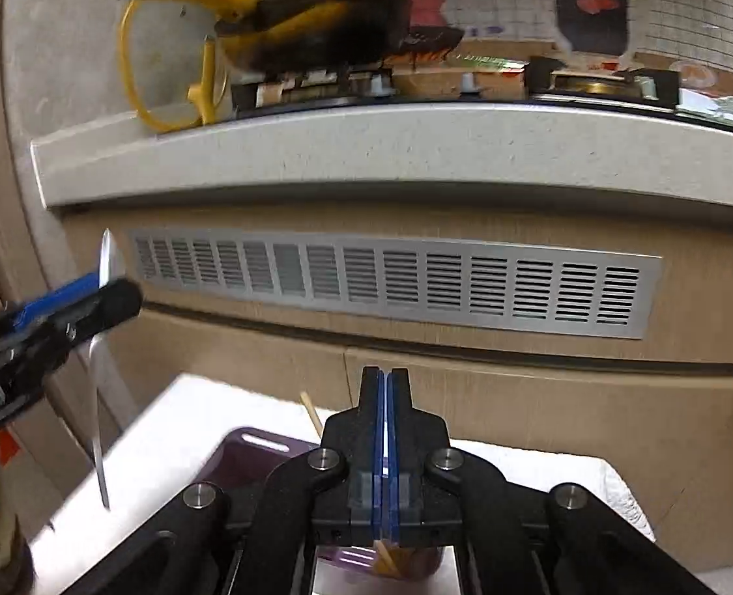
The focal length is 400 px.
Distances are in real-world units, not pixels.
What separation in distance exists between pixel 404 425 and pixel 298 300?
0.320 meters

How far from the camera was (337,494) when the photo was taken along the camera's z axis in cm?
7.6

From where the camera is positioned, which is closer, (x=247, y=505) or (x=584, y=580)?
(x=584, y=580)

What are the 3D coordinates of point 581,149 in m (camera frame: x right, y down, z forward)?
(0.142, -0.097, 0.225)

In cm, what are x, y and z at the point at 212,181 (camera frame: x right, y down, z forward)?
(-14.4, -10.5, 34.2)

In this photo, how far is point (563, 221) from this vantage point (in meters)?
0.278

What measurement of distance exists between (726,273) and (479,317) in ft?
0.762

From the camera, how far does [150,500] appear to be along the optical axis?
0.356 metres

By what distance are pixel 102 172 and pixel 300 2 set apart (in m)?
0.322

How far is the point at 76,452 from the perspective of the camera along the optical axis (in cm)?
63.0

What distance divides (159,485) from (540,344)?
428 mm

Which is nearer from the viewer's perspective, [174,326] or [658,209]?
[658,209]

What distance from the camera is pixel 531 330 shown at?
1.084 ft

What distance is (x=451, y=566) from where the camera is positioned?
0.937 ft

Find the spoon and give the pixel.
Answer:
[98, 419]

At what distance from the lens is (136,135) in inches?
24.56

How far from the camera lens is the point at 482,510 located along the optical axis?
0.065 meters

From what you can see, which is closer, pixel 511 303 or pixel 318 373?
pixel 511 303

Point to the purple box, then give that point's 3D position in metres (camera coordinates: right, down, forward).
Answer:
(251, 449), at (-0.096, 0.126, 0.306)
